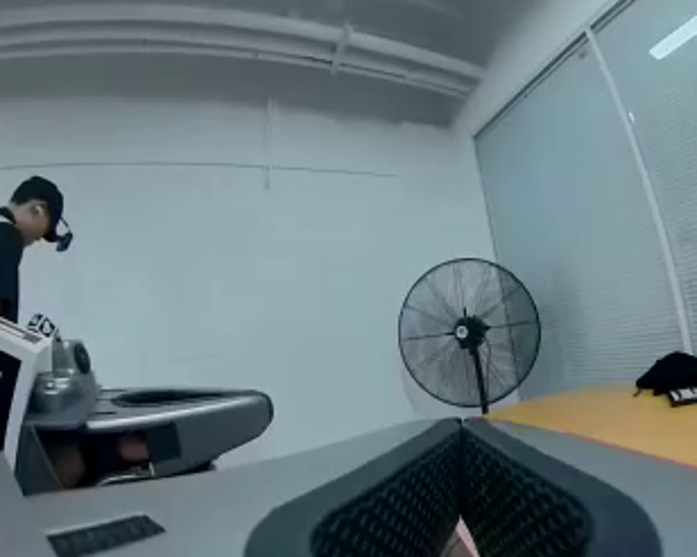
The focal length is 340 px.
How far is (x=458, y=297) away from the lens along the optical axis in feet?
5.409

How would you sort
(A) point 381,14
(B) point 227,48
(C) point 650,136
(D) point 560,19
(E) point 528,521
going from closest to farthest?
(E) point 528,521
(C) point 650,136
(D) point 560,19
(B) point 227,48
(A) point 381,14

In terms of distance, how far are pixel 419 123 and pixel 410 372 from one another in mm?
1533

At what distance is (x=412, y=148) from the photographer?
202.4cm

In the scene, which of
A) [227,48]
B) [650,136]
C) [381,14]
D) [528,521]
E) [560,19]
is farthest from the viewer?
[381,14]

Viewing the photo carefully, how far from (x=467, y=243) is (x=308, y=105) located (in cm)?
126.9

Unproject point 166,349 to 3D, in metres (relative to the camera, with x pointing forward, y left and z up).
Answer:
(1.685, 0.885, -0.338)

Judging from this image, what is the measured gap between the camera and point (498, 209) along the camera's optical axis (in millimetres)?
1792

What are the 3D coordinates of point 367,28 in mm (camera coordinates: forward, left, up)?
(1932, -21, 1592)

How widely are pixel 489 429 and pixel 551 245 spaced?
1.624 m

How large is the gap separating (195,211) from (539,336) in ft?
5.982

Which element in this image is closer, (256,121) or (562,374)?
(562,374)

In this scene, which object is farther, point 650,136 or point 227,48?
point 227,48

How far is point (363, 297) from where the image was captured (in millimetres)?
1835

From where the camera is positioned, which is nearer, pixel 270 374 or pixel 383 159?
pixel 270 374

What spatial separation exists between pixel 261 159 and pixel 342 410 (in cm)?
137.8

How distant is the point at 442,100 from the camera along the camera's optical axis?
2.123 m

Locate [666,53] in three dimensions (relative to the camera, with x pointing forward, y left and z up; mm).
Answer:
(706, -1059, 827)

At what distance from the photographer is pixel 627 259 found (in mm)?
1018

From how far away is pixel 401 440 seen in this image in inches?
3.83

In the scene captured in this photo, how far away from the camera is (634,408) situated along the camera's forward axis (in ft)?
2.244

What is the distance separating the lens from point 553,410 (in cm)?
91.1

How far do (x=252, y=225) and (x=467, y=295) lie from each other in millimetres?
1154
